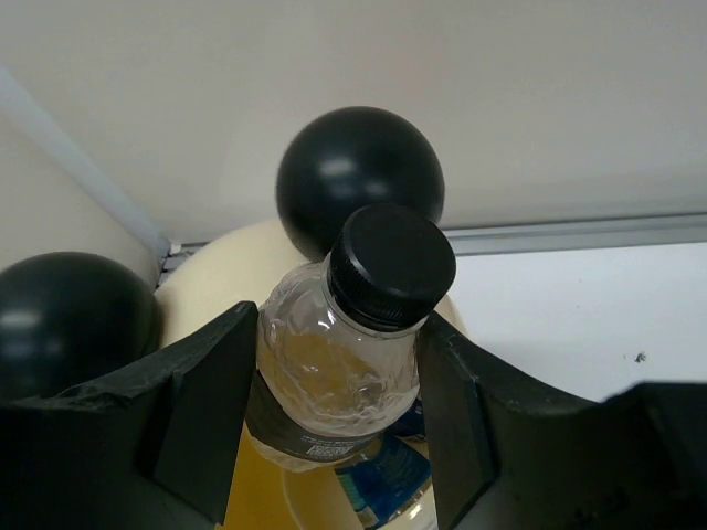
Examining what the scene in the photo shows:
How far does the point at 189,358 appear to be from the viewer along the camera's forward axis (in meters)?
0.096

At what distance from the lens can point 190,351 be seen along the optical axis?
3.96 inches

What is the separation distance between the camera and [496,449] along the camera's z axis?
0.213 feet

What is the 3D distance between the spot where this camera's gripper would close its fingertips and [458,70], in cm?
35.4

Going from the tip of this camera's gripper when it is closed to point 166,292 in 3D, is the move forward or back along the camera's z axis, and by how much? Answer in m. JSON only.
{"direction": "forward", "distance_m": 0.045}

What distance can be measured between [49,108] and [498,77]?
503 millimetres

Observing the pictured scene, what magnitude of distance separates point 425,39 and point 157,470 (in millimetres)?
414

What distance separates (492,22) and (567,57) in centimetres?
8.1

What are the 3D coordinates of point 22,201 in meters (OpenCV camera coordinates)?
(-0.384, -0.079, 0.498)

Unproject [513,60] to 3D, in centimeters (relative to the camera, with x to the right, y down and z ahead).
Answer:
(14.9, -19.5, 40.2)

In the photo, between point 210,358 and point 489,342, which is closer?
point 210,358

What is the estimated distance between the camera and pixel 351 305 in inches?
4.28

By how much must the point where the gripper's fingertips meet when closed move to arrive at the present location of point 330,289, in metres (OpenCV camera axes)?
(0.000, -0.011, -0.035)

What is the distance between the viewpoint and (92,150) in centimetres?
55.4

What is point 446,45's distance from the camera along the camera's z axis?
15.58 inches

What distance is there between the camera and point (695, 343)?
0.464 meters

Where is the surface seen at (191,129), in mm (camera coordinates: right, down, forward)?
(-191, -164, 509)

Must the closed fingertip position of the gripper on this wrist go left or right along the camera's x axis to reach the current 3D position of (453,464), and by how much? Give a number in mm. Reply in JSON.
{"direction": "right", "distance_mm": 27}

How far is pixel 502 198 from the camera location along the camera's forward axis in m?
0.562

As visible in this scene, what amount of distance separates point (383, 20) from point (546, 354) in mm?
387

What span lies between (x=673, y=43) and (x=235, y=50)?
1.302 feet

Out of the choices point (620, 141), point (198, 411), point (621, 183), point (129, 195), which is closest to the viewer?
point (198, 411)

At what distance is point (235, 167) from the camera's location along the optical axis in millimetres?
554

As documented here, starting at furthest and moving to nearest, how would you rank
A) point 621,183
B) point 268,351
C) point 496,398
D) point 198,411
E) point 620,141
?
point 621,183
point 620,141
point 268,351
point 198,411
point 496,398

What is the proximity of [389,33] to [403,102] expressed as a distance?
7.5cm

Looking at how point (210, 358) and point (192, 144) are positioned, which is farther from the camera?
point (192, 144)

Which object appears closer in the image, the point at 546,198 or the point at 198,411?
the point at 198,411
